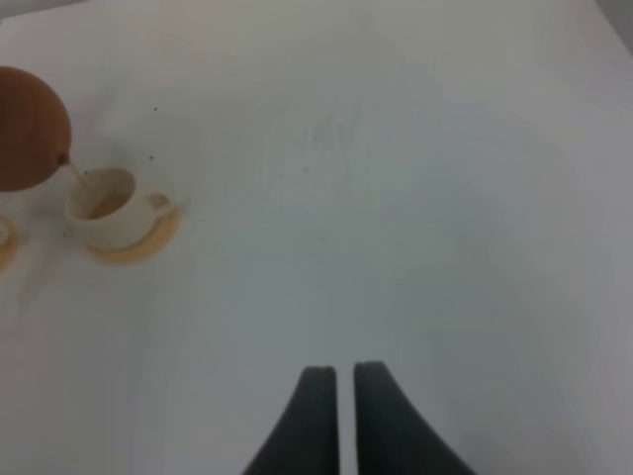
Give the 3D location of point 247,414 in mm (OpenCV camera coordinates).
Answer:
(-42, 108, 374)

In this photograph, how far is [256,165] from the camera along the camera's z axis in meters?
0.515

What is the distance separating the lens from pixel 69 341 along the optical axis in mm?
428

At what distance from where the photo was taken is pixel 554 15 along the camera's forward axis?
1.959 ft

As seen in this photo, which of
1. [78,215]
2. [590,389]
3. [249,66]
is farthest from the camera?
[249,66]

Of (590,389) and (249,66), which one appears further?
(249,66)

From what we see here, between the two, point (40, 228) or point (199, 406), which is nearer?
point (199, 406)

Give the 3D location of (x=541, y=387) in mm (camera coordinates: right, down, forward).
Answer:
(138, 89, 365)

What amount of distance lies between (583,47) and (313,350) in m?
0.395

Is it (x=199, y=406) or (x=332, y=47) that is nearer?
(x=199, y=406)

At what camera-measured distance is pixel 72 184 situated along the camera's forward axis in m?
0.477

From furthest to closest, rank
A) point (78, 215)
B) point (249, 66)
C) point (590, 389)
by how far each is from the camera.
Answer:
point (249, 66) → point (78, 215) → point (590, 389)

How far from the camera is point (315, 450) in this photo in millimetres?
83

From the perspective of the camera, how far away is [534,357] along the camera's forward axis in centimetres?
37.8

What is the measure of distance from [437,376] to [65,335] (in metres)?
0.262

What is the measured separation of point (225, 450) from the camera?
1.185 ft

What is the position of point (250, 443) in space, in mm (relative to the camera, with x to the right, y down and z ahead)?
(-38, 122, 362)

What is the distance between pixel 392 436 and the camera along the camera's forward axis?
0.285 ft

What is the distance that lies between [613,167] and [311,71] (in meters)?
0.285

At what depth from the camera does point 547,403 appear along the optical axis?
1.174ft

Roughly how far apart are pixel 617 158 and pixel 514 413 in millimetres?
237

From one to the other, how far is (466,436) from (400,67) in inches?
14.17

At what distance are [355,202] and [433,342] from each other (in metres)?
0.137
